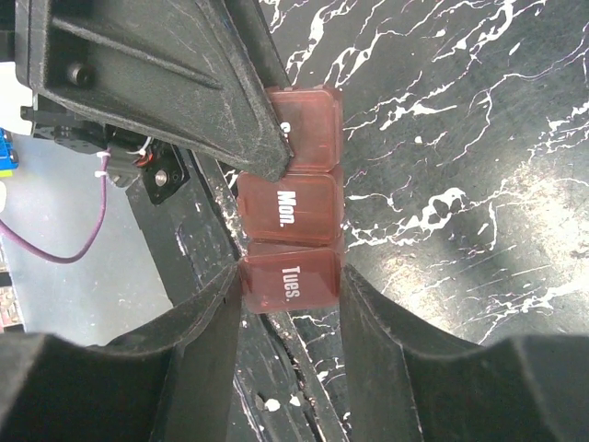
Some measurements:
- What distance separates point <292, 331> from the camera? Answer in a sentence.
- The depth is 37.4 cm.
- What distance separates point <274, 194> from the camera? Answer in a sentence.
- The depth is 13.5 cm.
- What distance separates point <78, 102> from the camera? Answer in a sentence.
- The depth is 11.3 cm.
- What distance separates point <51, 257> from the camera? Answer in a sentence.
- The depth is 42.8 cm.
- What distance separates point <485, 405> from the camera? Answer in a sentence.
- The depth is 3.6 cm.
